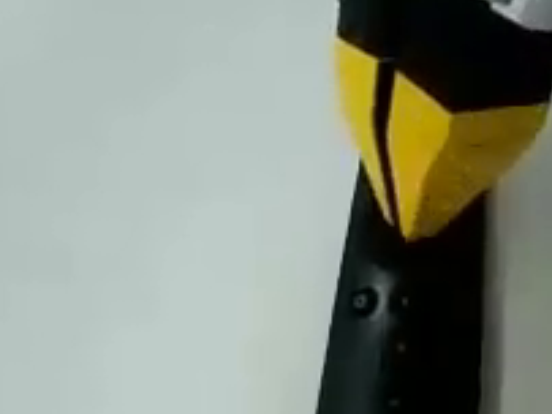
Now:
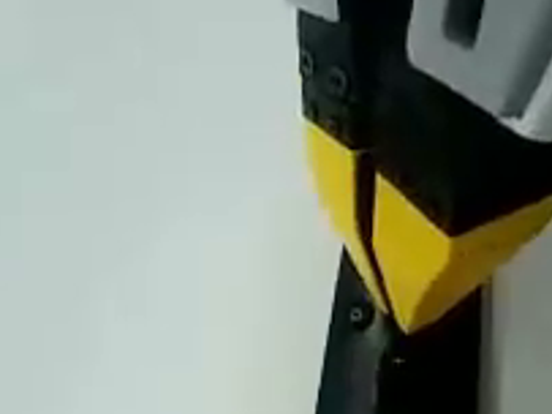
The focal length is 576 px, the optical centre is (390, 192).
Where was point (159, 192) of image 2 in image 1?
[206, 151]
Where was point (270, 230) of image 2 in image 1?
[314, 189]
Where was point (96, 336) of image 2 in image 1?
[139, 282]
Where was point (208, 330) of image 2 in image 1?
[250, 280]
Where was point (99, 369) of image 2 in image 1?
[140, 313]
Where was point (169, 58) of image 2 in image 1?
[218, 30]
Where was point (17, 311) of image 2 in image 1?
[60, 258]
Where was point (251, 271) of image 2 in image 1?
[295, 226]
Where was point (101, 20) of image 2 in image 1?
out of view
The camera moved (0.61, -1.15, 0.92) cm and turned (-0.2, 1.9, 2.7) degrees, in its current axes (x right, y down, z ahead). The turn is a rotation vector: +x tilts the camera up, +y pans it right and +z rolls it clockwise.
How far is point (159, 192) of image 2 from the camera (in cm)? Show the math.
Match in image 1: (206, 151)
Lens distortion: too large to triangulate
Estimated depth: about 18.1 cm
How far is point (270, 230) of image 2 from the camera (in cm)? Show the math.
Match in image 1: (314, 189)
Lens distortion: small
With the camera's turn undone = (314, 189) rotated by (0.2, -1.9, -2.7) degrees = (294, 191)
Shift in y = 191 - 230 = -39 px
Pixels from centre = 191 - 192 = -1 px
Depth = (focal length * move down - pixels from centre * move ahead) / shift = (576 * (-1.15) - (-1) * 0.92) / (-39) = (-662.4 - (-0.92)) / (-39) = -661.48 / (-39) = 17.0 cm
